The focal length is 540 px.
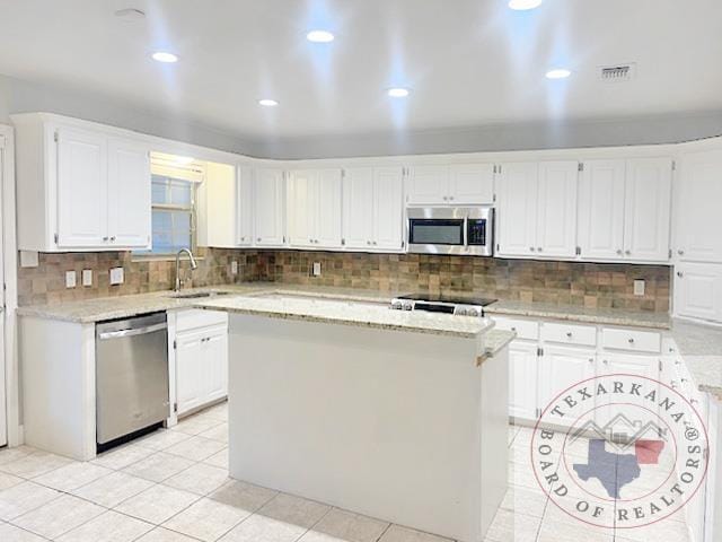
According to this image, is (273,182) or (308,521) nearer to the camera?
(308,521)

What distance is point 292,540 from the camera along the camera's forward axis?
2688mm

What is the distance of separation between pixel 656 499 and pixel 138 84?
4215mm

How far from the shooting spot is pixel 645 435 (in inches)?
162

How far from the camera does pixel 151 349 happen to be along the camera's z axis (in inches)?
158

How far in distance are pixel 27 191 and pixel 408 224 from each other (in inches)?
119

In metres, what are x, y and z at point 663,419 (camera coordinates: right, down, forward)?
(2.19, 1.07, 3.94)

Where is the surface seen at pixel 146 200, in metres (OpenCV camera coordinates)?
(-1.70, -0.56, 4.30)

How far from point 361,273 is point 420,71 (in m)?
2.76

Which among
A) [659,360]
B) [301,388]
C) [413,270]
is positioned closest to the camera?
[301,388]

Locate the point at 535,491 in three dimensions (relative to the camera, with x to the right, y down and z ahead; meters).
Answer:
(1.04, 1.32, 3.25)

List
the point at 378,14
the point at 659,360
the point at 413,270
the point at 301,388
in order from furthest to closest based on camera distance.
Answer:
the point at 413,270
the point at 659,360
the point at 301,388
the point at 378,14

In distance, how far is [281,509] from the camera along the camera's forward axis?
298cm

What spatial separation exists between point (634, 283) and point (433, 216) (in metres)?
1.76

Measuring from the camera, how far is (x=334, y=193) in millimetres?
5414

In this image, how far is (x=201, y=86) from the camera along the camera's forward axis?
12.1ft

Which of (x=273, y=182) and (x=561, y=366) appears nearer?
(x=561, y=366)

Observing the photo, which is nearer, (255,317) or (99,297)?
(255,317)

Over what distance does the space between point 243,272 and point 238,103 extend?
227cm

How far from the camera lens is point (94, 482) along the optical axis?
3.29 m

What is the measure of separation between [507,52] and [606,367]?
247cm

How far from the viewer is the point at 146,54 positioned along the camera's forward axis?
3.05 meters

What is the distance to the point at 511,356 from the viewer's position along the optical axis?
439 centimetres
